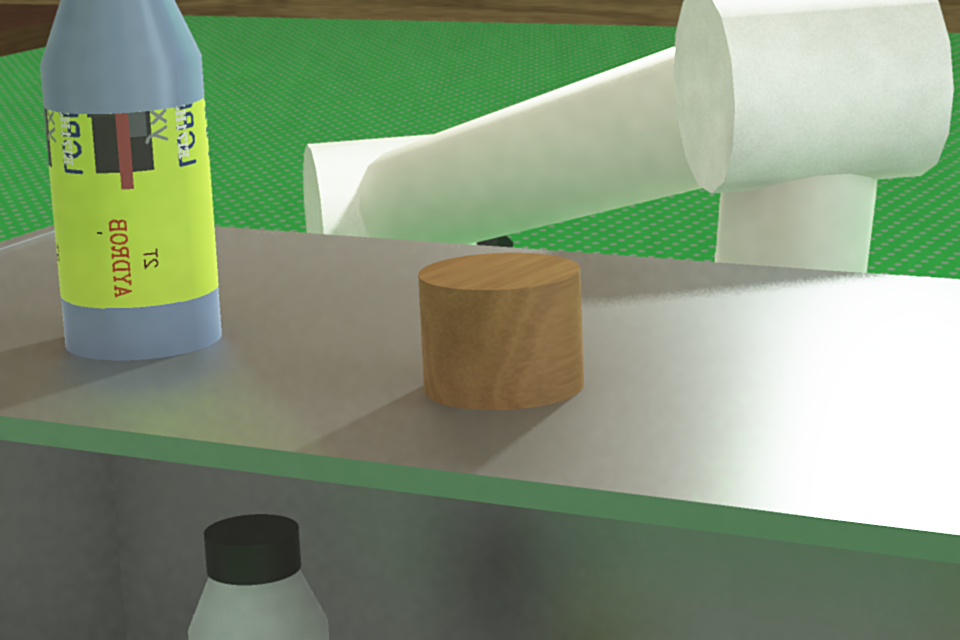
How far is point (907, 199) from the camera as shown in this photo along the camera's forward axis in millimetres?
2619

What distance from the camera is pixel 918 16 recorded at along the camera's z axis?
0.769 m

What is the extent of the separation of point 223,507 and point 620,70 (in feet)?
0.740

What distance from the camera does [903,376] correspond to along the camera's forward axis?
600mm

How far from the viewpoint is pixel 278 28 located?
4408 mm

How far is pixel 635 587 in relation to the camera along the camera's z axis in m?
0.773

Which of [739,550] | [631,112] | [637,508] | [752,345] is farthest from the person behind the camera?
[631,112]

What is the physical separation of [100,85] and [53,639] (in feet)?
0.932

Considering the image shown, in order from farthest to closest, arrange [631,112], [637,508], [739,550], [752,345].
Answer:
[631,112] > [739,550] > [752,345] > [637,508]

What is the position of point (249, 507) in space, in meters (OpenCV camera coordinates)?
(-0.084, 0.068, 0.841)

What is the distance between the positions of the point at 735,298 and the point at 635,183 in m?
0.199

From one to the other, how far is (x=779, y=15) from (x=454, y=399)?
0.768ft

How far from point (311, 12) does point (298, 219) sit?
6.388 ft

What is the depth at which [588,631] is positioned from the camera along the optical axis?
786 mm

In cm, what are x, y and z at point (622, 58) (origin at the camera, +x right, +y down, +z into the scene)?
(23.5, -43.1, 381.5)

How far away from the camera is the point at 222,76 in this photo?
12.507 feet

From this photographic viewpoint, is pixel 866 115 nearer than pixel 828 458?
No

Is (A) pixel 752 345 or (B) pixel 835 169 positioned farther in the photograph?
(B) pixel 835 169

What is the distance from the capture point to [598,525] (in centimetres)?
77.4

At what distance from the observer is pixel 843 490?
20.24 inches

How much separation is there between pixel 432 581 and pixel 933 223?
176.6cm

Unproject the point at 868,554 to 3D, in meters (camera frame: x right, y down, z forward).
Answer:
(0.122, 0.074, 0.730)

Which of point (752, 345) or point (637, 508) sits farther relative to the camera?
point (752, 345)
